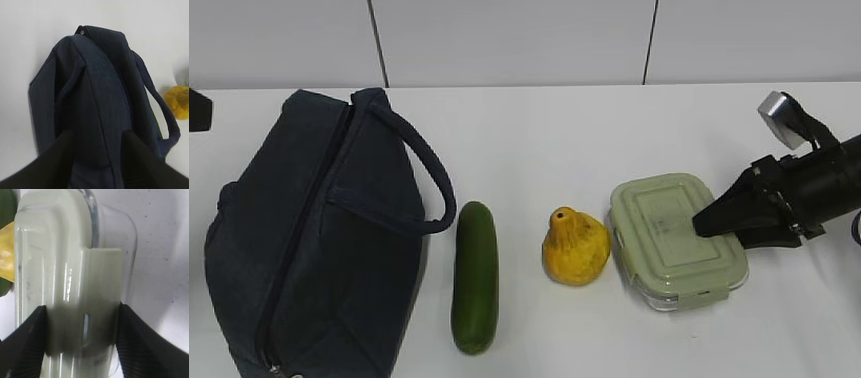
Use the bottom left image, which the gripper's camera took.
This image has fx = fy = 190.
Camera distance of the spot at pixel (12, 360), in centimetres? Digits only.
6.4

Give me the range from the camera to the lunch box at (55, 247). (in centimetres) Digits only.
9.6

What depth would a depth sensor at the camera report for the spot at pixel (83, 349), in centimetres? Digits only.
9.7

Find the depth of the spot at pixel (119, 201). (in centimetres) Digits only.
15.2

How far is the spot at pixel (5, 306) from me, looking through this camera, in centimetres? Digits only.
35.5

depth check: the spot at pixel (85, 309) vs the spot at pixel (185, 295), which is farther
spot at pixel (185, 295)

